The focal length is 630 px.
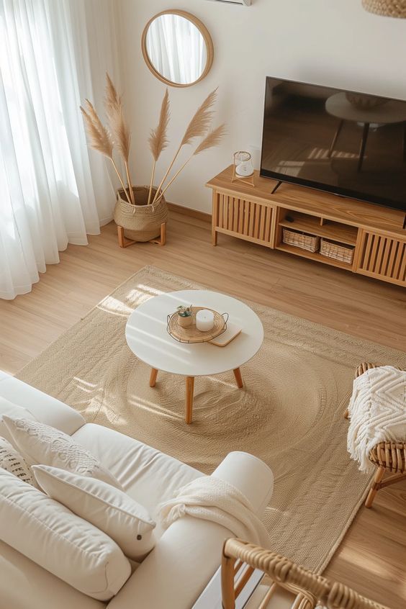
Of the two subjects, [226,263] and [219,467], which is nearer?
[219,467]

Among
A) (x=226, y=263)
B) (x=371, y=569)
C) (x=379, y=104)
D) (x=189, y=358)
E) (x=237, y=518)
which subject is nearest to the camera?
(x=237, y=518)

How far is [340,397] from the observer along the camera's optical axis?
3.35 metres

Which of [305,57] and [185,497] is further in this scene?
[305,57]

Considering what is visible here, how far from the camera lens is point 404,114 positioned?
3570 millimetres

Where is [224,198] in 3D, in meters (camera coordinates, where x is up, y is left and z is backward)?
(0.74, -0.15, -4.35)

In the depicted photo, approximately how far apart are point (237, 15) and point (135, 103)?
109 centimetres

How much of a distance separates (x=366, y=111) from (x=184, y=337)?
69.8 inches

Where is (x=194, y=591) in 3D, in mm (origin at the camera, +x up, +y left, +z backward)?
(-835, 26, -1829)

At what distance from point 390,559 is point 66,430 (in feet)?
4.72

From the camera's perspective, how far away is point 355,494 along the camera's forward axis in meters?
2.84

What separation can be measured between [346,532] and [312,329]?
1.39 meters

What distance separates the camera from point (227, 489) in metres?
2.10

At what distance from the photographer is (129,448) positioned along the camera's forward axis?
8.35ft

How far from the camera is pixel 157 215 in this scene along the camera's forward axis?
175 inches

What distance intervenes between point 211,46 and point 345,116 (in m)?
1.06

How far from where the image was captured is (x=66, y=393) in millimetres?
3348

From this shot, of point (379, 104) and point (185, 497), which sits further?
point (379, 104)

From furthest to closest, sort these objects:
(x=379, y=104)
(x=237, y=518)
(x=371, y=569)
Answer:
(x=379, y=104) → (x=371, y=569) → (x=237, y=518)

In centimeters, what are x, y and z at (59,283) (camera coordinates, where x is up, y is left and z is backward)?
(14, 96, -419)

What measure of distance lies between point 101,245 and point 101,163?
60cm

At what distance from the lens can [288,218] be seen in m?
4.28

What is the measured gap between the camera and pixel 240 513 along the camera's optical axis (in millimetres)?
2047
